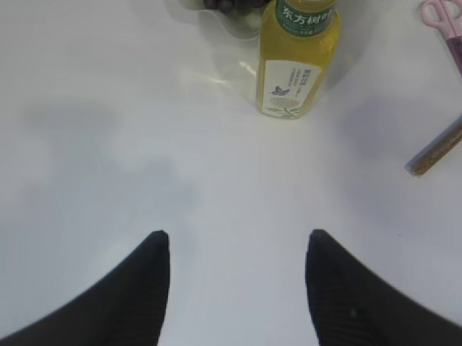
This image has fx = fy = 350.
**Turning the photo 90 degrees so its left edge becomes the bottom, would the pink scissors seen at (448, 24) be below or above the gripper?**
above

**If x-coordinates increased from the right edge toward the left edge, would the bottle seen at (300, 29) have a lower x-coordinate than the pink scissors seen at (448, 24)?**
no

